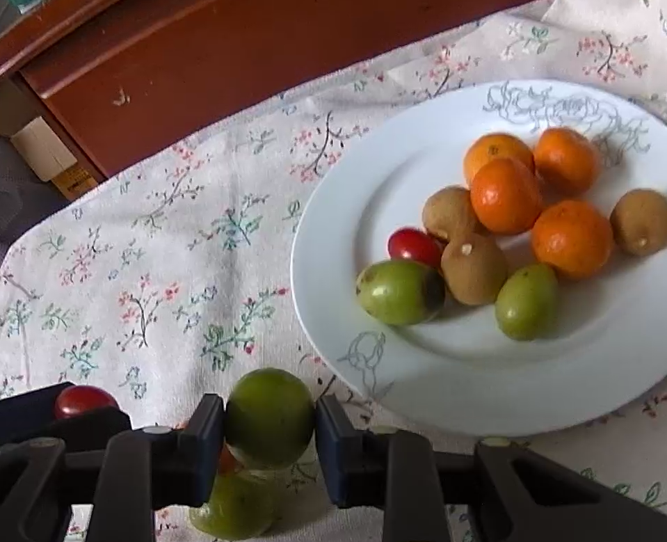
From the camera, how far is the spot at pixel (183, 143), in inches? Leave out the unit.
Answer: 15.3
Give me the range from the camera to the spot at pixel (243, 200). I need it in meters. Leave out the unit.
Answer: 0.331
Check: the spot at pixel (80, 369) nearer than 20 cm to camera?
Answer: nope
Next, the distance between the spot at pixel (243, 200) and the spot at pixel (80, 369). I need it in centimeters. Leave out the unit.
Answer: 15.1
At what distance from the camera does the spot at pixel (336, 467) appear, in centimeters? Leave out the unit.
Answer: 10.4
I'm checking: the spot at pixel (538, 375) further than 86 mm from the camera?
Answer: yep
